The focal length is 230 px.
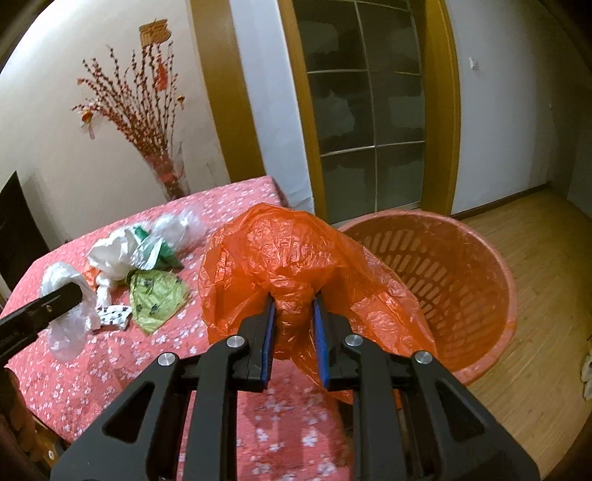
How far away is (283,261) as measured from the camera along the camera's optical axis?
11.4 cm

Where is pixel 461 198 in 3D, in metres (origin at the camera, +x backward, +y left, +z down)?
(-1.281, -1.183, -0.300)

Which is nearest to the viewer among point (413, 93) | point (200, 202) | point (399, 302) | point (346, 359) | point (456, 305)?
point (346, 359)

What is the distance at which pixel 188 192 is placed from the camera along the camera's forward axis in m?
0.619

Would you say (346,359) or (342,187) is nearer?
(346,359)

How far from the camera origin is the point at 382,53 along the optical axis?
2.916ft

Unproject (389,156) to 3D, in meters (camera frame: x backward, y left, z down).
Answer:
(-1.278, -0.591, -0.530)

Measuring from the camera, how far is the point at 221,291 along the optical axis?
0.118 m

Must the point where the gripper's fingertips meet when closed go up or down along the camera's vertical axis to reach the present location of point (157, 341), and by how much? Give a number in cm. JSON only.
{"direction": "down", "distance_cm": 6.7}

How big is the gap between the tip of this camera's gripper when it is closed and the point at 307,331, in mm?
21

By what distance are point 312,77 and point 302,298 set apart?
119.9cm

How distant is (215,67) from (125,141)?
52.5cm

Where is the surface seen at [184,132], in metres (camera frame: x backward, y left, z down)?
(-0.748, 0.431, -0.426)

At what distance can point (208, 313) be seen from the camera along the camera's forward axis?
4.69 inches

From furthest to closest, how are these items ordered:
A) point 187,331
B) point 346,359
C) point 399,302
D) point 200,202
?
point 200,202 > point 187,331 > point 399,302 > point 346,359

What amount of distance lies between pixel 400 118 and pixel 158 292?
146.2cm

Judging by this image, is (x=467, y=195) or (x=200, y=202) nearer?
(x=200, y=202)

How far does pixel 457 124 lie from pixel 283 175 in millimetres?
1053

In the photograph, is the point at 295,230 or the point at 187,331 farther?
the point at 187,331

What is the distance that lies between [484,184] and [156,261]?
1.969 m

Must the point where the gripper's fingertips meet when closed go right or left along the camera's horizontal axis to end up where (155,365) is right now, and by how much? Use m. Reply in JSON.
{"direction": "left", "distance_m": 0.048}

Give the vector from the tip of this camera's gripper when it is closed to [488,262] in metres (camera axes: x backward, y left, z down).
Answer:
(-0.086, -0.250, -0.009)

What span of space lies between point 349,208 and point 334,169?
0.299 metres

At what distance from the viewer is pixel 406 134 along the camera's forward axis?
1.203m

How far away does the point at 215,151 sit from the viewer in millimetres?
822

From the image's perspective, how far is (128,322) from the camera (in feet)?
0.692

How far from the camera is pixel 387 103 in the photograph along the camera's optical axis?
108.0cm
